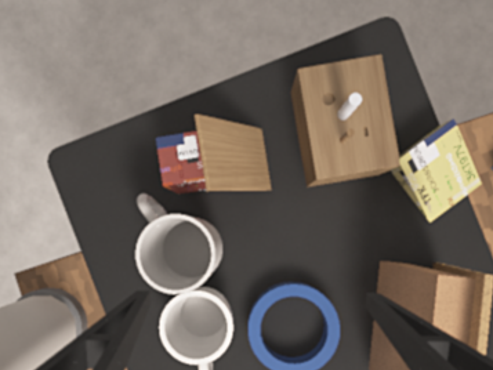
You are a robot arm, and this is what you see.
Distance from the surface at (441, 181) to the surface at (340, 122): 15 centimetres
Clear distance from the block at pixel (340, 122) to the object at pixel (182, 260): 12 centimetres
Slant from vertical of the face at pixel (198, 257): 90°
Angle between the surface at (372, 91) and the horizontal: 0°
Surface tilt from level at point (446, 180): 24°
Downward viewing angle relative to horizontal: 84°
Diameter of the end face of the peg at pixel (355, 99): 1 centimetre
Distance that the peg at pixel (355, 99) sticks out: 5 centimetres
